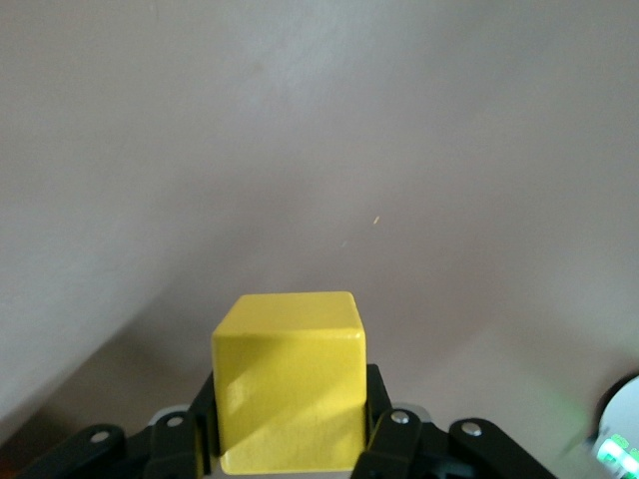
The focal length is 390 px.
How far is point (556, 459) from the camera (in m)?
0.588
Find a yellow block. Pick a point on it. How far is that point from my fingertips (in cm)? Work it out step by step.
Where the fingertips would meet: at (296, 381), depth ≈ 16.4 cm
Yellow block: at (290, 351), depth ≈ 12.0 cm
Ahead = object depth − fingertip depth = 12.0 − 16.4 = -4.4 cm
Right of the fingertips ≈ 0.1 cm
Down from the fingertips ≈ -2.5 cm
Distance = √(ahead² + right² + down²) = √((-4.4)² + 0.1² + (-2.5)²) = 5.1 cm
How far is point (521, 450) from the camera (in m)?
0.098
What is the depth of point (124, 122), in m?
0.368
